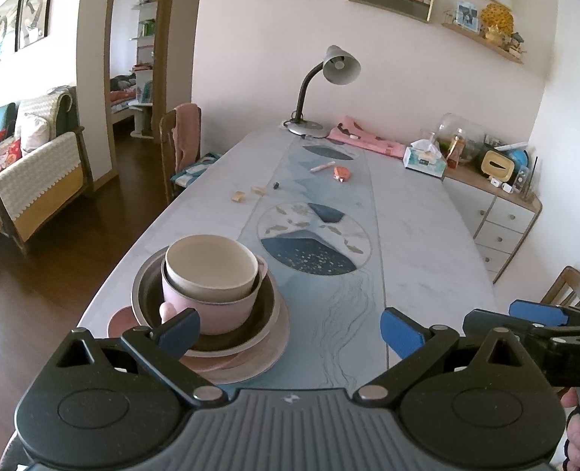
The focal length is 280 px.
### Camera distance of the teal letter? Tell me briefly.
No teal letter in view, so I can't say.

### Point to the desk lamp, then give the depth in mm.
(339,67), 929 millimeters

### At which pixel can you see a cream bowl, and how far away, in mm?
(211,265), 329 millimeters

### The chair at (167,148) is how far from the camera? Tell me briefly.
In camera coordinates, the chair at (167,148) has a depth of 1157 millimeters.

